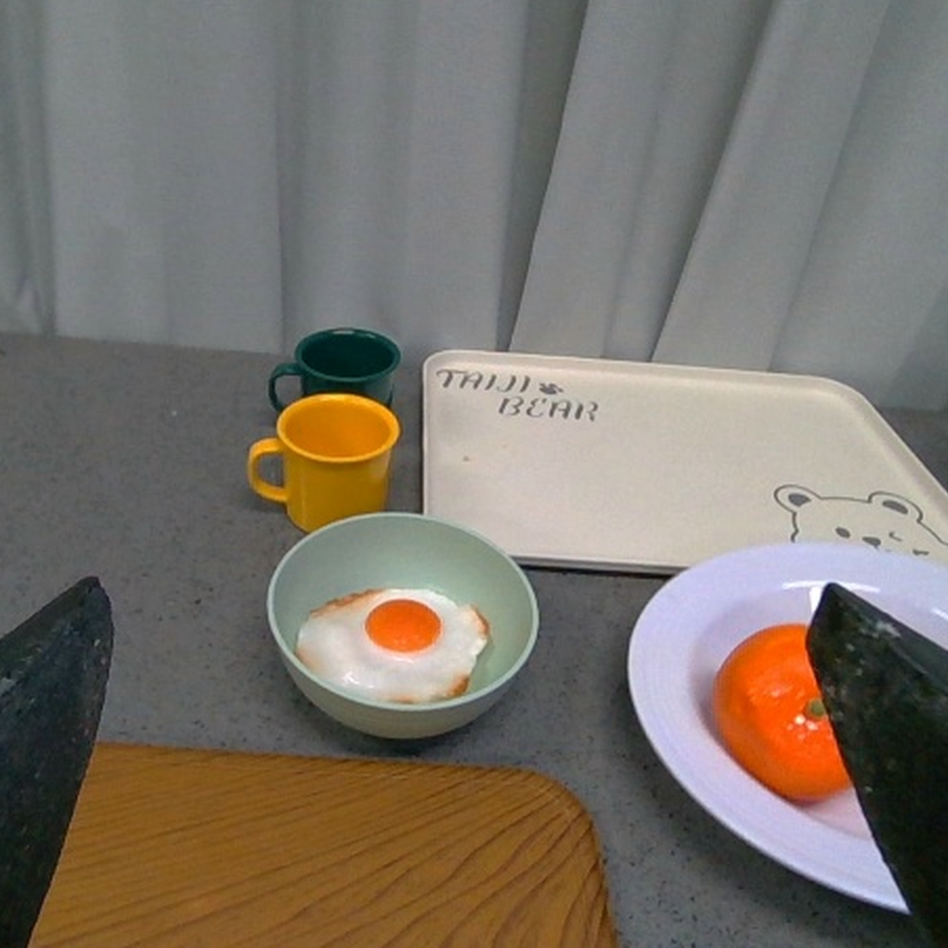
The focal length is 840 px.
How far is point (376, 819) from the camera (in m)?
0.367
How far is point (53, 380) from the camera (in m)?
0.705
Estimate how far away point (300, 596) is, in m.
0.448
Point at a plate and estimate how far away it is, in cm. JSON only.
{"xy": [716, 602], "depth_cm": 46.3}
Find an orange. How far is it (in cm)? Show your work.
Pixel: (770, 718)
Endpoints: (750, 639), (795, 798)
Size in the image = sqrt((795 - 750)^2 + (798 - 639)^2) = 165 px
Actual size: about 7.4 cm
Distance from the camera = focal length * actual size / size in the image = 840 * 7.4 / 165 = 37.7 cm
